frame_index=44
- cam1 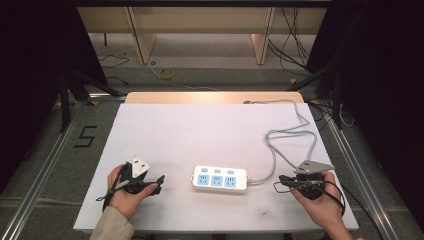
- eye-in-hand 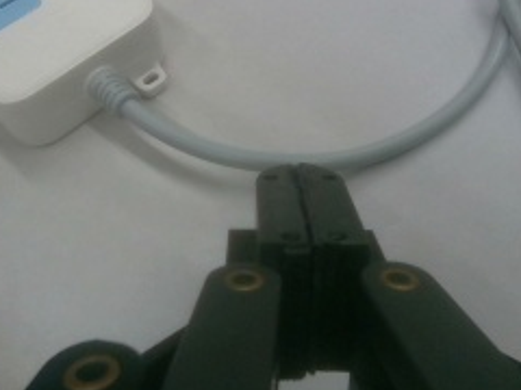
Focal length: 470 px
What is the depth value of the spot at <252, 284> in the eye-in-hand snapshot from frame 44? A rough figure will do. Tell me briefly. 0.07 meters or so.
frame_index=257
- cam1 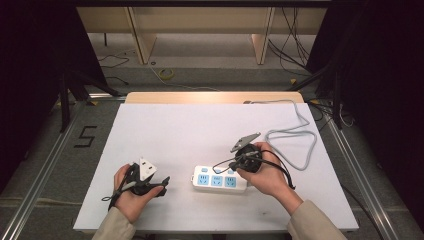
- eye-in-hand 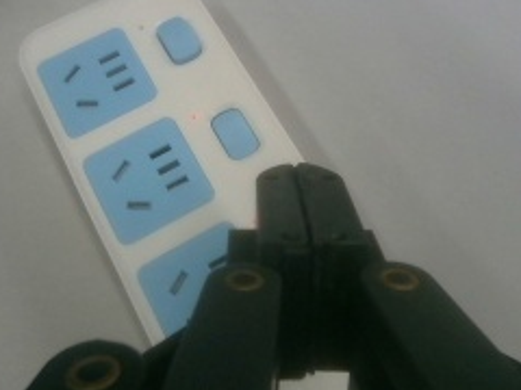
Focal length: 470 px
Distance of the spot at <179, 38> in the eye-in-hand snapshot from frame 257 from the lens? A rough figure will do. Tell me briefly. 0.17 meters from the camera.
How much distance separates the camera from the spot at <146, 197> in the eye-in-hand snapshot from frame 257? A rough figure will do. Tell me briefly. Looks like 0.15 meters.
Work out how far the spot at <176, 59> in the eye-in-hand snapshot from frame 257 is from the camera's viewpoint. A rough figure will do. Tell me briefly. 0.16 meters from the camera.
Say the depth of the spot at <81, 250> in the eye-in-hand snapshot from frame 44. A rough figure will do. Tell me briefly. 0.16 meters or so.
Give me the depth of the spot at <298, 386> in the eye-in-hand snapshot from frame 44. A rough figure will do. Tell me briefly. About 0.15 meters from the camera.
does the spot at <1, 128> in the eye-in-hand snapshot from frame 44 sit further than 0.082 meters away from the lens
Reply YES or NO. YES
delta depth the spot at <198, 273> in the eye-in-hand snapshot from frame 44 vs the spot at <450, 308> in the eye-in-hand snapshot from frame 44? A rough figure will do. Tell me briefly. Approximately 0.09 meters.
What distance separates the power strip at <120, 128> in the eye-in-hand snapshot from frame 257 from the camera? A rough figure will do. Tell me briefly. Estimated at 0.16 meters.
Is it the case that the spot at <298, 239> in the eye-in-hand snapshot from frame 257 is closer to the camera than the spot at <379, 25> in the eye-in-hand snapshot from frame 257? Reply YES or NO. YES
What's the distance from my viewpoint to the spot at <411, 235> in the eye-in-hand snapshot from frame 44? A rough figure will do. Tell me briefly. Estimated at 0.17 meters.
